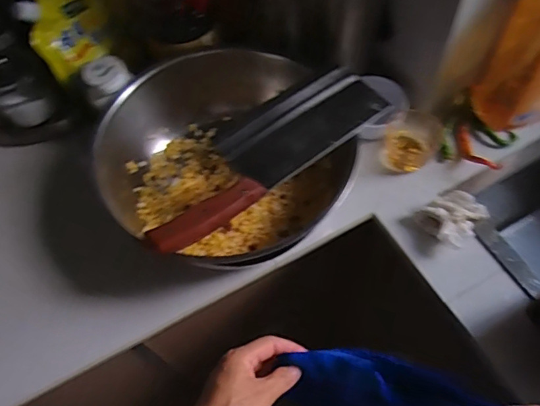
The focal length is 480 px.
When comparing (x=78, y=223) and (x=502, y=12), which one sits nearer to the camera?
(x=502, y=12)

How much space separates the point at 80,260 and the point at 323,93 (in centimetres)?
38.3

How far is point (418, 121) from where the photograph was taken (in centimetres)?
64.5

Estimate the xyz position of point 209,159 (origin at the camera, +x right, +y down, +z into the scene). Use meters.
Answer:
(-0.083, -0.059, 0.655)

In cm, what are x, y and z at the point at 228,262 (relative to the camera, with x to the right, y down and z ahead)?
(-4.5, 6.4, 52.0)

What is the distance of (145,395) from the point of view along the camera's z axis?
87.8cm

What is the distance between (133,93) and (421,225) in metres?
0.391

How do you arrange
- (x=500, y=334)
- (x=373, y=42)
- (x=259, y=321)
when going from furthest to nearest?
(x=259, y=321)
(x=373, y=42)
(x=500, y=334)

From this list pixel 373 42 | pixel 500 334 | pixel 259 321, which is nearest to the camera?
pixel 500 334

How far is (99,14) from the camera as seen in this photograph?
2.111ft

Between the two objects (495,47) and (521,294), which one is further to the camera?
(495,47)

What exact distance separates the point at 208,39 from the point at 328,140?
0.223 meters

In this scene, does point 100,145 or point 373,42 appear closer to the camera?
point 100,145

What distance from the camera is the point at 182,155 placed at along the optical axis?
26.19 inches

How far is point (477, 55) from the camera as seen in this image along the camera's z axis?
605 mm

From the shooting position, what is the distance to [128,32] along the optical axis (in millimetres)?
670

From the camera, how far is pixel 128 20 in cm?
66.1

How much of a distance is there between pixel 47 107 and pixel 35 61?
0.224 feet

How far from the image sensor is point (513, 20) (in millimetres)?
558

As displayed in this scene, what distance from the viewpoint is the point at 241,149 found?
1.716 ft

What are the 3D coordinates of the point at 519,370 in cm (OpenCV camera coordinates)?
(26.6, 17.9, 51.3)

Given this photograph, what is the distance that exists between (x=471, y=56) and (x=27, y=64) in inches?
22.54

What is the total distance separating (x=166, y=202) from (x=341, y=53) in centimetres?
29.9
